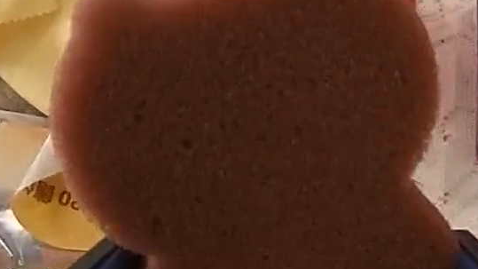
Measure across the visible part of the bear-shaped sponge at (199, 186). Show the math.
Physical size ≈ 5.7 cm
Opposite edges: (80, 200), (416, 163)
Size in pixels = sqrt((416 - 80)^2 + (200 - 163)^2) = 338 px
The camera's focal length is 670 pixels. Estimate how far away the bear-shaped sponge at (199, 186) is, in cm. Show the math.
Depth = focal length * physical size / size in pixels = 670 * 5.7 / 338 = 11.3 cm
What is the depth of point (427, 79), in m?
0.108
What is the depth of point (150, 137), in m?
0.104
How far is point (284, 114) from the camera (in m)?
0.106
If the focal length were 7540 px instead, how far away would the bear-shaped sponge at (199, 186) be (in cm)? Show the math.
Depth = focal length * physical size / size in pixels = 7540 * 5.7 / 338 = 127.2 cm
